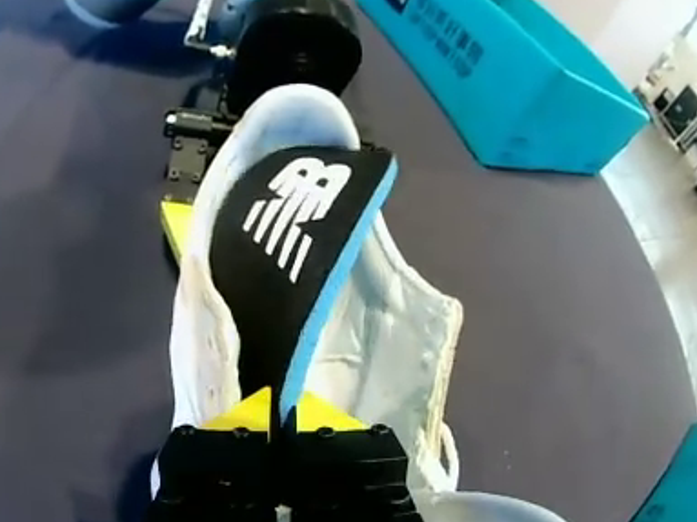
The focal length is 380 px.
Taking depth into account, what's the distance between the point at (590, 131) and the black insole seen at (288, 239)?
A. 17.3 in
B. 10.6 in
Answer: A. 17.3 in
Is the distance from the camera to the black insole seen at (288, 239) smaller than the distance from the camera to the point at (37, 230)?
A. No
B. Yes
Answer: B. Yes
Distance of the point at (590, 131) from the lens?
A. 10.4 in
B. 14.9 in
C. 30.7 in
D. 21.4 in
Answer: B. 14.9 in
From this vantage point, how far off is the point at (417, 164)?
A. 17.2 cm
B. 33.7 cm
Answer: B. 33.7 cm
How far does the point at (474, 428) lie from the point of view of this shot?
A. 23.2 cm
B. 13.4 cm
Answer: A. 23.2 cm
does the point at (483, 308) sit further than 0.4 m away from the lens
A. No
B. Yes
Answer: A. No
